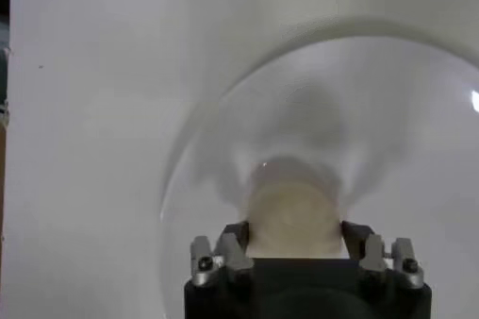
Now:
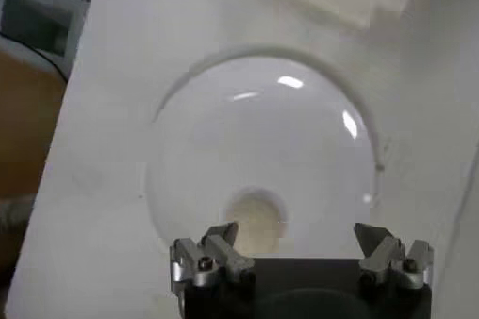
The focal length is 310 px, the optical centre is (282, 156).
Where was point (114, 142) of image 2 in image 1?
[110, 246]
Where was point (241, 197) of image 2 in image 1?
hidden
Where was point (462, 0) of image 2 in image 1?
out of view
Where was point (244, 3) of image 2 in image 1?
out of view
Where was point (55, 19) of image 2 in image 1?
hidden
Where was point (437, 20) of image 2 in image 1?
out of view
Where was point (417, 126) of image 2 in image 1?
out of view
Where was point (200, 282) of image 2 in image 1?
on the gripper
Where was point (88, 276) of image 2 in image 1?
out of view
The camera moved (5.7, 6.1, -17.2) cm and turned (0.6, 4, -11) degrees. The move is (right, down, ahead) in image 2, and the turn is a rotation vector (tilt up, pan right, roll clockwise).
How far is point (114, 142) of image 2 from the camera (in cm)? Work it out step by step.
In image 1: (110, 246)
Lens distortion: small
Corrected for the turn = (110, 246) rotated by (-0.6, -4, 11) degrees = (65, 215)
Parallax in y = 215 - 142 = 73 px
Pixels from centre = 215 - 156 = 59 px
Depth = (focal length · move down - pixels from centre · move ahead) / parallax = (310 · 6.1 - 59 · (-17.2)) / 73 = (1891 - (-1014.8)) / 73 = 2905.8 / 73 = 39.8 cm
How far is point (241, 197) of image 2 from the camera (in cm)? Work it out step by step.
In image 1: hidden, so can't triangulate
Depth by eye ≈ 42.6 cm
